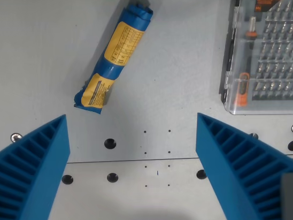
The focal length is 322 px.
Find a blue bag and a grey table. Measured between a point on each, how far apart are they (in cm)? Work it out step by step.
Blue bag: pixel (116, 55), depth ≈ 39.1 cm
Grey table: pixel (31, 56), depth ≈ 42.5 cm
Offset in the image plane ≈ 11.3 cm
Depth offset = 42.5 - 39.1 = 3.4 cm
Distance = √(offset in the image plane² + depth offset²) = √(11.3² + 3.4²) = 11.8 cm
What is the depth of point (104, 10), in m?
0.402
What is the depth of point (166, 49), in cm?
42.5
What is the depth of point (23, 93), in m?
0.447
